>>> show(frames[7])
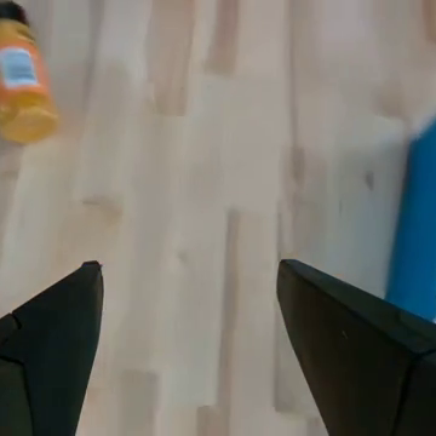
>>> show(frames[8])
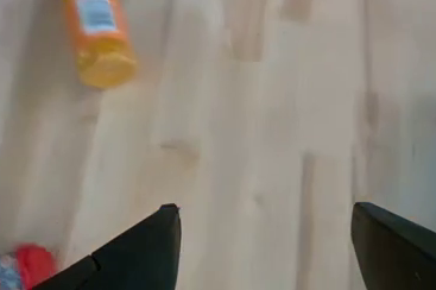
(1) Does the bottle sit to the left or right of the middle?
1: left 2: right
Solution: 1
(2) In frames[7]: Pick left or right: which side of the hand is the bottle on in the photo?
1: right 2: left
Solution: 2
